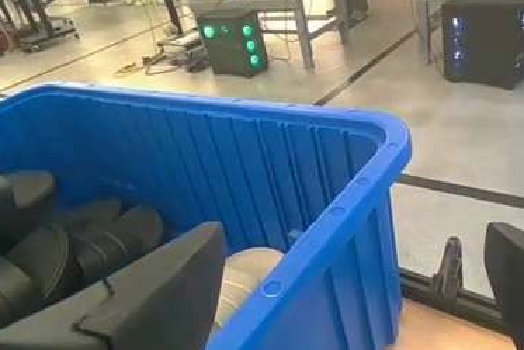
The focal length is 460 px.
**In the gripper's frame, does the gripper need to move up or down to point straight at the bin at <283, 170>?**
Down.

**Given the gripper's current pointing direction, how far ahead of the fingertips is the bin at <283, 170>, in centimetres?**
31.4 cm.

